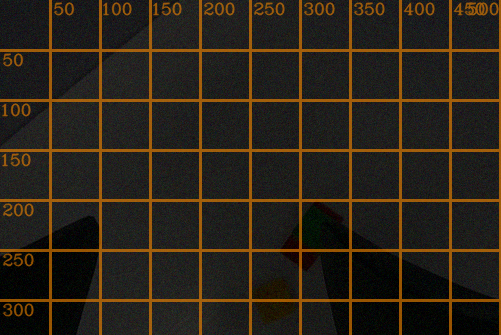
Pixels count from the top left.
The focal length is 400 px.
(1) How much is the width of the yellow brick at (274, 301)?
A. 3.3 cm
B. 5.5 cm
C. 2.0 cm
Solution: A.
